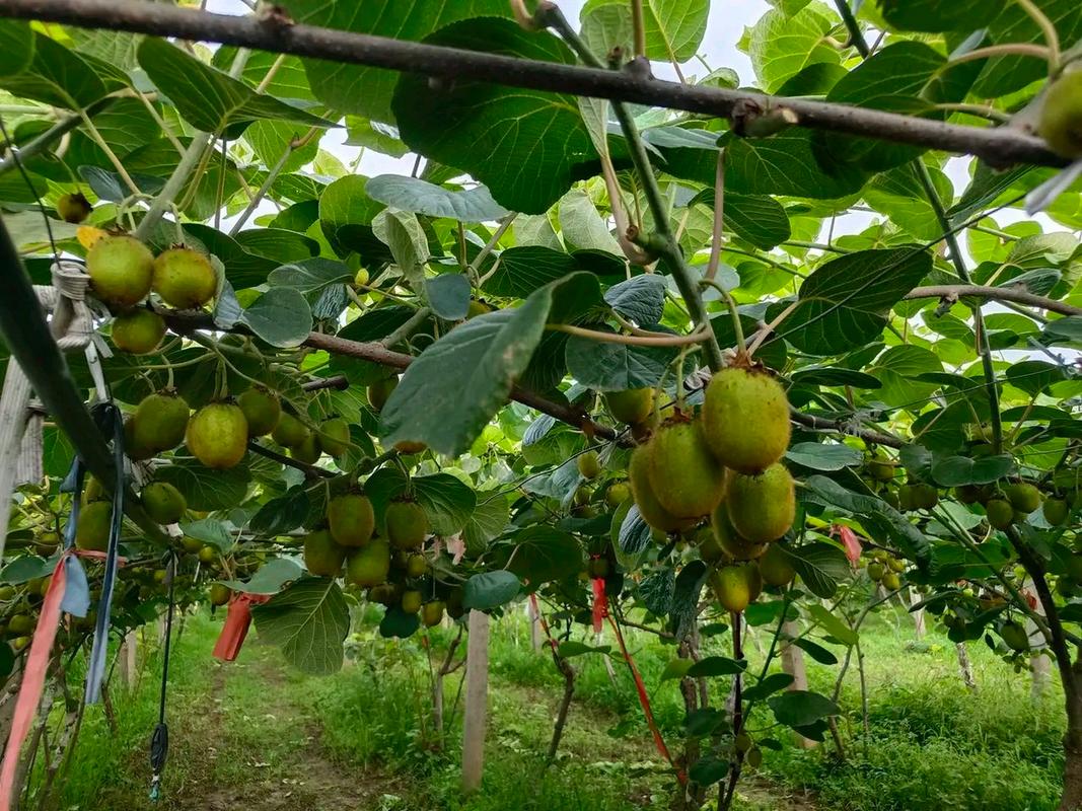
Prompt: What is the longest dimension of the large green leaf at [466, 375]?
A) 14 centimeters
B) 8 centimeters
Response: A

Prompt: How far should the jaws open to grab the unripe green fruit at [745, 420]?
A) 3 centimeters
B) 5 centimeters
C) 1 centimeter
Response: B

Prompt: Estimate how far from the lens the kiwifruit cluster at [721, 478] is.
A) 242 centimeters
B) 123 centimeters
C) 31 centimeters
D) 62 centimeters
Response: D

